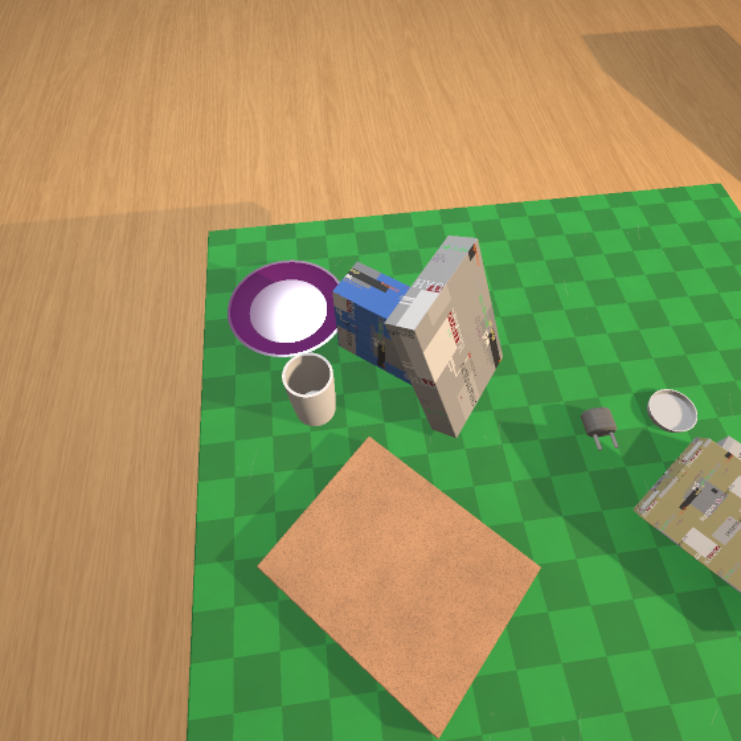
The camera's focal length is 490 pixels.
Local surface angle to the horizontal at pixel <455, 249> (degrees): 23
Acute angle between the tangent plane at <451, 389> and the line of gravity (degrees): 23
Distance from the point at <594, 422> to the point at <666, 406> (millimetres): 105
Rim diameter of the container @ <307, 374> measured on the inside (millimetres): 47
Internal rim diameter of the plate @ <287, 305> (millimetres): 148
